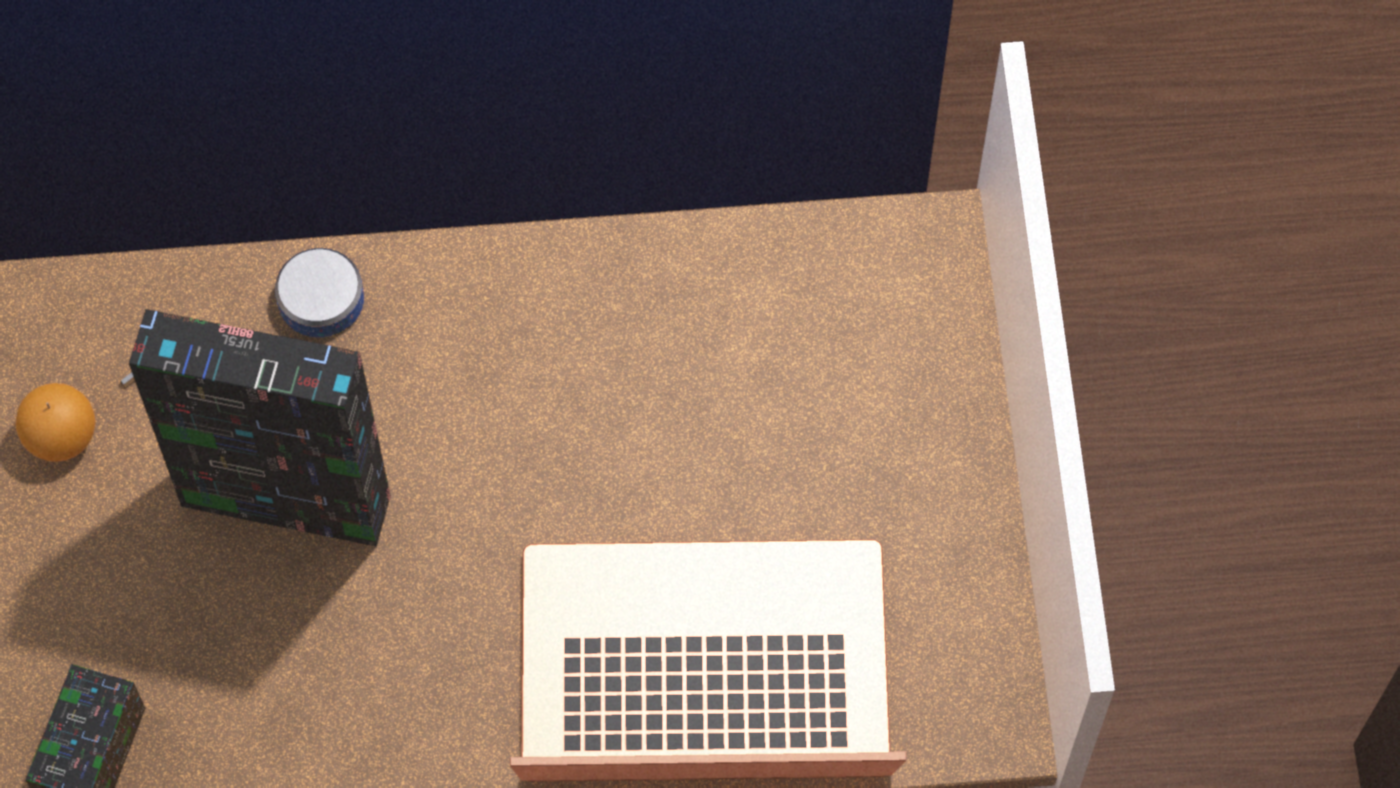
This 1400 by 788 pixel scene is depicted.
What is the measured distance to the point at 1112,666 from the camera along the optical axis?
4.010m

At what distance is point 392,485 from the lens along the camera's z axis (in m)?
3.235

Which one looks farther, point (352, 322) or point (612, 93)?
point (612, 93)

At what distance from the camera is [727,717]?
10.262ft

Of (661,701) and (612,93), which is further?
(612,93)

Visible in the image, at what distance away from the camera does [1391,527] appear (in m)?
4.083

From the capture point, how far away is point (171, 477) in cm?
315.7

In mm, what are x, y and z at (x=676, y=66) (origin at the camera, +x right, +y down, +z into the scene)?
(-26, -361, 3711)

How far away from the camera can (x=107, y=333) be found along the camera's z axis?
3.299 meters

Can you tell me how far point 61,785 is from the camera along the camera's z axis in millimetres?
3034

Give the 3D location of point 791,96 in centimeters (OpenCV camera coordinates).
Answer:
(10.3, -33.5, 379.6)

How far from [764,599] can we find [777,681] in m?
0.083

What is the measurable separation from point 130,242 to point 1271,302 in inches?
55.38

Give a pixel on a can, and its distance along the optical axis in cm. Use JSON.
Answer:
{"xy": [319, 292], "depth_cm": 327.9}

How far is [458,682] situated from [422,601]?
8.9 centimetres

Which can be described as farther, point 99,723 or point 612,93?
point 612,93

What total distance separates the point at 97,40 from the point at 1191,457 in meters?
1.433

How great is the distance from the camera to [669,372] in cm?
328.4
